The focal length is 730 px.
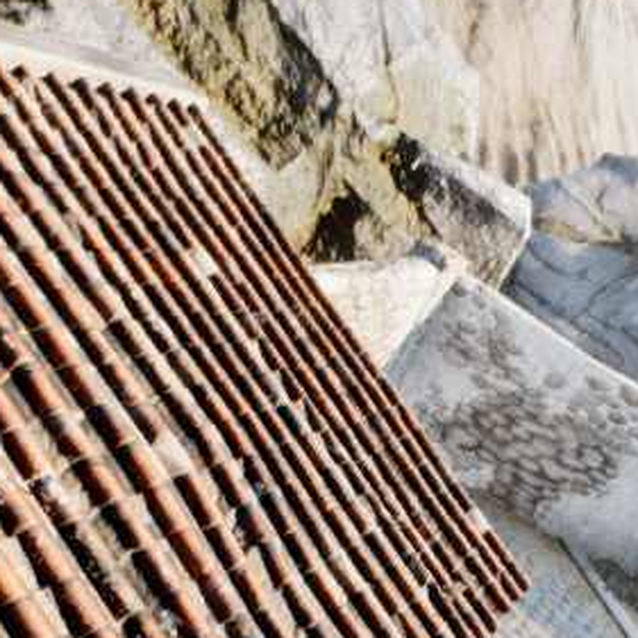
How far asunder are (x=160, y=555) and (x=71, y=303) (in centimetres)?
133

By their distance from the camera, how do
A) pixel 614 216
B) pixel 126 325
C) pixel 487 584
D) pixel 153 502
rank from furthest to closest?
pixel 614 216, pixel 487 584, pixel 126 325, pixel 153 502

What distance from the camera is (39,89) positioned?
4767mm

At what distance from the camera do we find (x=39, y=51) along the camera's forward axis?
16.2ft

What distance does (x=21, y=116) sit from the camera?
179 inches

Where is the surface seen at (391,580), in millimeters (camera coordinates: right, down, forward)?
(394, 1442, 3809)

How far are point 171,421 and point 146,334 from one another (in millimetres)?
522

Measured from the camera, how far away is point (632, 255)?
1504 centimetres

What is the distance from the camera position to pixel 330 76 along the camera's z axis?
11833 millimetres

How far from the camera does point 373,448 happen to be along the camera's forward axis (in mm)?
4511

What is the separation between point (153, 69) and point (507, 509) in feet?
28.9

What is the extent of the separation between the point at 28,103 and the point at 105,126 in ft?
1.60

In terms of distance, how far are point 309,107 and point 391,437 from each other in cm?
808

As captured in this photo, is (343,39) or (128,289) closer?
(128,289)

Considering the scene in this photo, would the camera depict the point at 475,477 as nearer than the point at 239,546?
No

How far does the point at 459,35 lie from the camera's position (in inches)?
1262

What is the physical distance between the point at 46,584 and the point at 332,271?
267 inches

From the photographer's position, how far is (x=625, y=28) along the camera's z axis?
4152cm

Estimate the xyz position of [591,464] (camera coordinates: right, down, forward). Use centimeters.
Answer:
(445, 234, 1114)

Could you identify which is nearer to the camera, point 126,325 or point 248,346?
point 126,325

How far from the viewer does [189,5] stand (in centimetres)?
1178

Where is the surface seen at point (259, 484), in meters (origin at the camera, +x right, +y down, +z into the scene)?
(-0.29, 0.85, 3.66)

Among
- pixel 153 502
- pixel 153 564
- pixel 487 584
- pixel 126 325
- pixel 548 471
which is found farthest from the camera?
pixel 548 471
